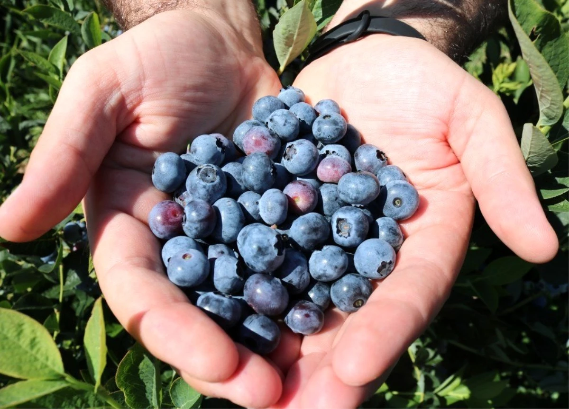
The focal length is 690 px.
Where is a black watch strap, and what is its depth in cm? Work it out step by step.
Pixel: (358, 31)
Edge pixels: (310, 45), (407, 23)
Span in the image = √((407 − 310)² + (45 − 23)²) = 99 px
Real span ≈ 4.9 cm
Depth = focal length × real span ÷ span in the image = 690 × 4.9 ÷ 99 = 34.2 cm
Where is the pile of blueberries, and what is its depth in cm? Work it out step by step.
Pixel: (280, 218)
Edge pixels: (167, 269), (399, 168)
Span in the image = √((399 − 167)² + (269 − 168)²) = 253 px
Real span ≈ 9.7 cm
Depth = focal length × real span ÷ span in the image = 690 × 9.7 ÷ 253 = 26.5 cm
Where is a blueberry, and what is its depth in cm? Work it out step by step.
Pixel: (261, 247)
Edge pixels: (244, 227), (277, 267)
Span in the image = √((277 − 244)² + (267 − 227)²) = 52 px
Real span ≈ 1.9 cm
Depth = focal length × real span ÷ span in the image = 690 × 1.9 ÷ 52 = 25.2 cm
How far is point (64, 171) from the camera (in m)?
0.233
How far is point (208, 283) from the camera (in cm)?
25.0
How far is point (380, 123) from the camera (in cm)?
30.3
